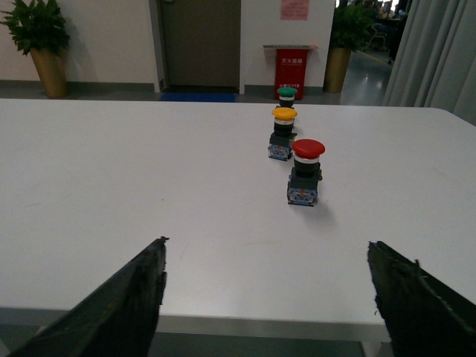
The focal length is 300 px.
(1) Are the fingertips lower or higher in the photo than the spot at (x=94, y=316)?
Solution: higher
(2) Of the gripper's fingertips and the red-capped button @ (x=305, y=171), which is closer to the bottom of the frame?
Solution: the gripper's fingertips
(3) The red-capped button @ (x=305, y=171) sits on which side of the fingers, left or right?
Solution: right
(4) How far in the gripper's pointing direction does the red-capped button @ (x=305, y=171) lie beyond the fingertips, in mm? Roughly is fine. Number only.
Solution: 225
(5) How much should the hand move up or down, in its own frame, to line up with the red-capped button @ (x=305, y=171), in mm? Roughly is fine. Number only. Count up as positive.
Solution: -90
